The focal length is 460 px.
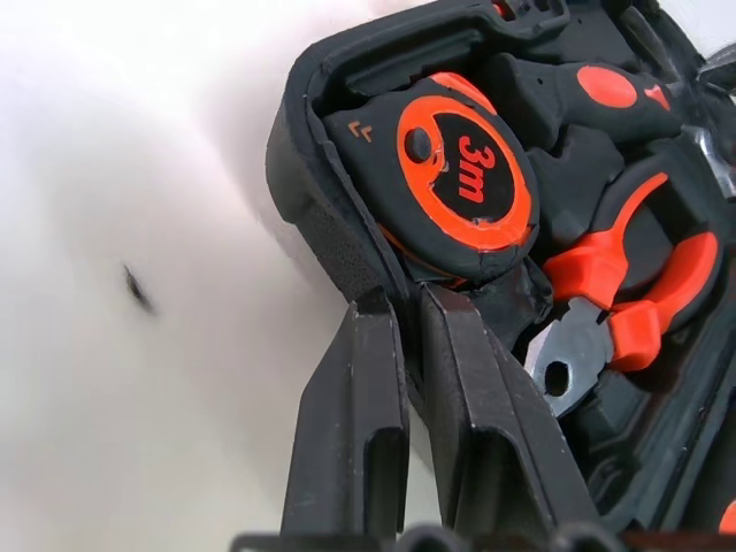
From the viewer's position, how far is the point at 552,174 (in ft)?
0.45

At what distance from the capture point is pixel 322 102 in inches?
3.69

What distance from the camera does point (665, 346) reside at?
0.392 feet

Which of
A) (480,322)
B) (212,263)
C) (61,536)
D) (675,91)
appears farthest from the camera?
(675,91)

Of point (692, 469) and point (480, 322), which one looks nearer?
point (480, 322)

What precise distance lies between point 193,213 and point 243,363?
0.04 meters

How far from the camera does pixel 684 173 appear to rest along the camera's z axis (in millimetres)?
138

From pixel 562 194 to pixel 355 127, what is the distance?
7.5cm

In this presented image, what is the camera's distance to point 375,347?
6.4 centimetres

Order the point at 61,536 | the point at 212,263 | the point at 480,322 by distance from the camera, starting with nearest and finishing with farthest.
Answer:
the point at 480,322, the point at 61,536, the point at 212,263

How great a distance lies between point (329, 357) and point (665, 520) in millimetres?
82

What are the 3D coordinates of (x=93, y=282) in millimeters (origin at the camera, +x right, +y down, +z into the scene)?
(-67, 1, 111)

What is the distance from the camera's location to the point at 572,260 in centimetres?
11.4

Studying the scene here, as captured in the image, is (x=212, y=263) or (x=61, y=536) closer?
(x=61, y=536)

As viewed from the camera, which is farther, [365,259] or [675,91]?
[675,91]

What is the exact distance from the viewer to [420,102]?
0.329 ft

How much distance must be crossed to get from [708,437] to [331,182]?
109mm

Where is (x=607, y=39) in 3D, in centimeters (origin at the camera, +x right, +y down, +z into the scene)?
(9.9, -9.8, 18.5)

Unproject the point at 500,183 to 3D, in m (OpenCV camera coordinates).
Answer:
(0.031, -0.022, 0.105)

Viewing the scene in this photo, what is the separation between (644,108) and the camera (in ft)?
0.52

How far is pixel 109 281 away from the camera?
4.41 inches

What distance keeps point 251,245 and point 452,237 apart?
5.9 centimetres
